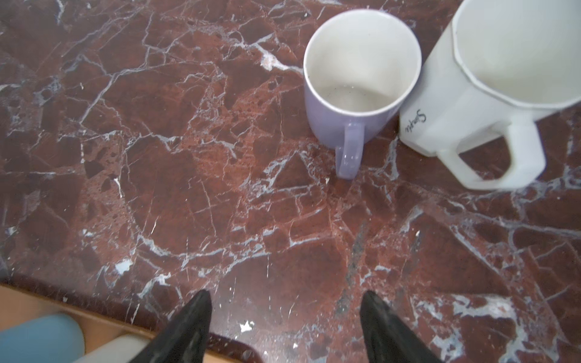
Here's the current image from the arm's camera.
Q: If I want the jaws centered on the purple mug seen at (x=355, y=79) vertically in the wrist view, how far up or down do I go? Give it in mm.
A: Up: 82 millimetres.
Q: How far must I translate sideways so my jaws align with the purple mug seen at (x=355, y=79)? Give it in mm.
A: Right: 82 millimetres.
Q: Could you work out how far sideways the hand needs to shift to line up with the white mug seen at (x=490, y=72)? Give it in mm.
A: Right: 179 millimetres.
